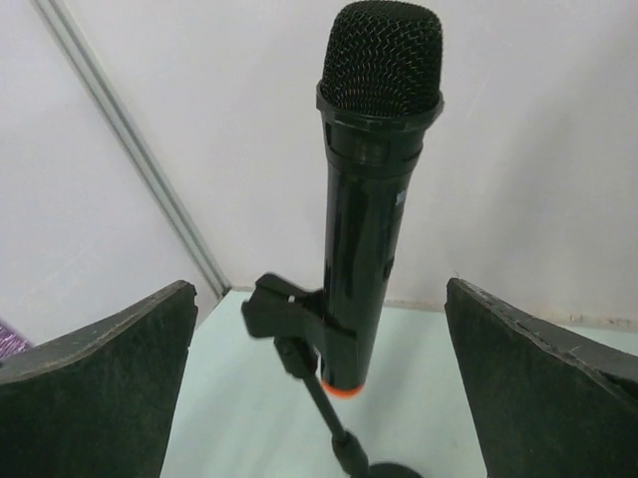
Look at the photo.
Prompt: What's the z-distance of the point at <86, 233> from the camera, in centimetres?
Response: About 71.3 centimetres.

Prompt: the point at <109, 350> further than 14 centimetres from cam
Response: No.

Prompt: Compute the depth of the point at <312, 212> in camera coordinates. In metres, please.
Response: About 0.678 metres.

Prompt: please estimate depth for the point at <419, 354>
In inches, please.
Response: About 23.3 inches.

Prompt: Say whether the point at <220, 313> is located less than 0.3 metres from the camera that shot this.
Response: No.

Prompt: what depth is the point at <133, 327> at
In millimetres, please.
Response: About 100 millimetres.

